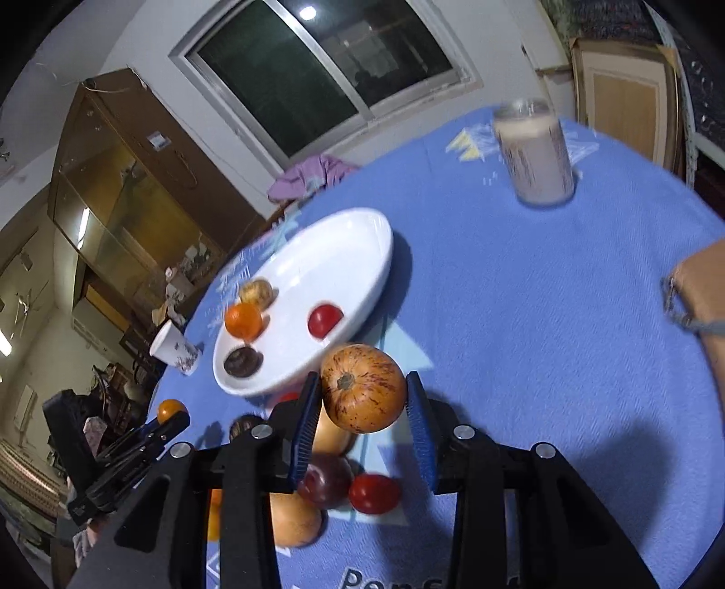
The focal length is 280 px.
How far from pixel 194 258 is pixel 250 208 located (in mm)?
530

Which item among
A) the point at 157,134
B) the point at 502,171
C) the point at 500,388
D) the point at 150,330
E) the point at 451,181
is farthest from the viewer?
the point at 150,330

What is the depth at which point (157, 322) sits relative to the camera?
144.1cm

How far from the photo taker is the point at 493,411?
0.136m

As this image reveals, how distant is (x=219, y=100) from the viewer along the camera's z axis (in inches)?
40.81

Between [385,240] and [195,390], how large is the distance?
0.362 meters

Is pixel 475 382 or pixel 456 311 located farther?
pixel 456 311

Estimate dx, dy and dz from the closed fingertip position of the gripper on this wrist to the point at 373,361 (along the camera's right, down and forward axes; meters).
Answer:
(0.003, -0.015, -0.014)

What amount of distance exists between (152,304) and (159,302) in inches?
2.36

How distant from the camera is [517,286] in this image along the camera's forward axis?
0.177 meters

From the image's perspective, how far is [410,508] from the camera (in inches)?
4.87

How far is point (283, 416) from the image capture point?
85 millimetres

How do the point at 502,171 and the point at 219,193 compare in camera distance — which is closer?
the point at 502,171

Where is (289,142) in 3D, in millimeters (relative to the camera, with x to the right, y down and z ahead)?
(-418, -932, 1322)

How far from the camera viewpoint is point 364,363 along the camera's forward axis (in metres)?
0.116

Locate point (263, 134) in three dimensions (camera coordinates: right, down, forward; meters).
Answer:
(-0.562, -0.966, 1.253)

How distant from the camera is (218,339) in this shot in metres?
0.326

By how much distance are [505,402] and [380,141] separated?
1.348 m

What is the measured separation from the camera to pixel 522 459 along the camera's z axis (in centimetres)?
6.3

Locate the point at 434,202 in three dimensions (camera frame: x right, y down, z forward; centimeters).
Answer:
(8.4, -12.7, 31.0)

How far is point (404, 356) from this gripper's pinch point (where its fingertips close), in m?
0.075

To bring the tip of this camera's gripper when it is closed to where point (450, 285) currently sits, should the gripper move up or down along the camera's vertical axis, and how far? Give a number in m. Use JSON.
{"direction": "up", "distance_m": 0.055}

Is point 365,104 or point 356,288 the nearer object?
point 356,288

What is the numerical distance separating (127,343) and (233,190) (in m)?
1.376

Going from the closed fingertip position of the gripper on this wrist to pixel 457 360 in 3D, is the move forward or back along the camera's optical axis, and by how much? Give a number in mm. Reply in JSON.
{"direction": "forward", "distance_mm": 42}

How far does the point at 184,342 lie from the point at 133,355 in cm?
180.9

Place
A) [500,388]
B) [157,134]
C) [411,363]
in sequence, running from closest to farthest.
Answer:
1. [500,388]
2. [411,363]
3. [157,134]
